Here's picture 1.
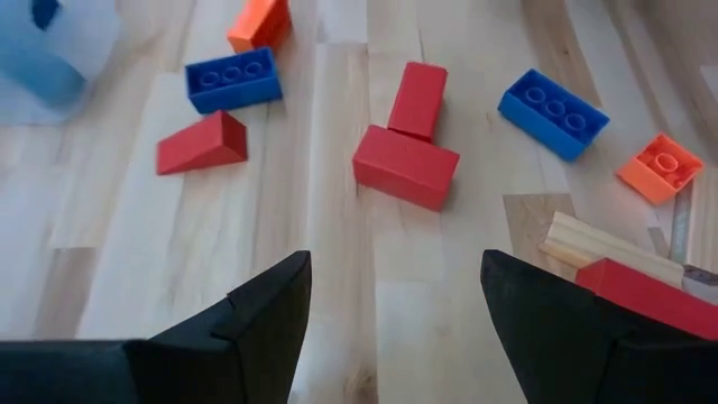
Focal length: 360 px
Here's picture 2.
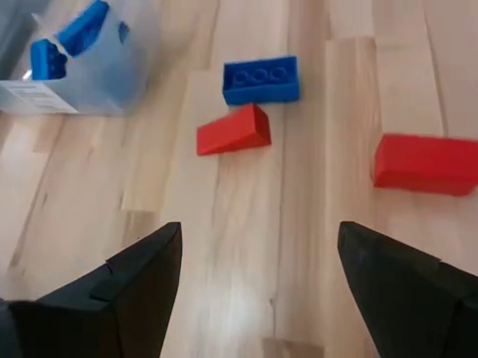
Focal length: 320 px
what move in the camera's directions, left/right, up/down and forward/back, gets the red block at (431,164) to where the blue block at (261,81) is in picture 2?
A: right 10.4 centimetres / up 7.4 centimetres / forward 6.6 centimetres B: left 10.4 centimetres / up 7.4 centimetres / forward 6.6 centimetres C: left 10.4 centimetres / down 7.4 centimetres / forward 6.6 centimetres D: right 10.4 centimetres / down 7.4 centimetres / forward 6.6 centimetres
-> B
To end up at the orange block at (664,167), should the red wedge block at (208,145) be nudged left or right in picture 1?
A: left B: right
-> B
